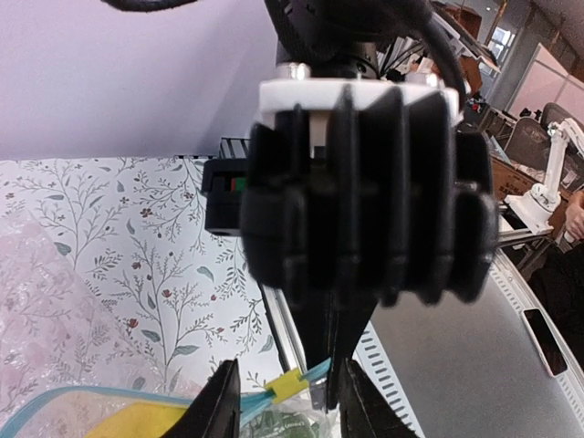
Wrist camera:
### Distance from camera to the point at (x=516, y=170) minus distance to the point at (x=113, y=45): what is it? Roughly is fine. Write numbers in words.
sixty-one centimetres

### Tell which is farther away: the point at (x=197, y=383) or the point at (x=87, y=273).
the point at (x=87, y=273)

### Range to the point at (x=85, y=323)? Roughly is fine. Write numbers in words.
twenty-eight centimetres

